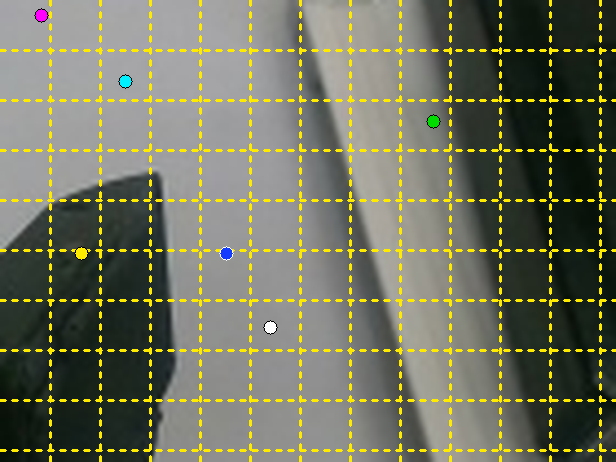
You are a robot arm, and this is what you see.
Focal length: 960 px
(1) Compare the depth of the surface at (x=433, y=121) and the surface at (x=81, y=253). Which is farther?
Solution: surface at (x=433, y=121)
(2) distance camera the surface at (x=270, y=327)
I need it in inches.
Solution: 7.1
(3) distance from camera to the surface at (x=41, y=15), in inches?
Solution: 8.7
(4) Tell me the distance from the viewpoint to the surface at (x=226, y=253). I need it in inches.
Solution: 7.5
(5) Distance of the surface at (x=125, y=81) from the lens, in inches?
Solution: 8.3
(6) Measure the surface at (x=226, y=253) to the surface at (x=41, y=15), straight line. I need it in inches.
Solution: 3.0
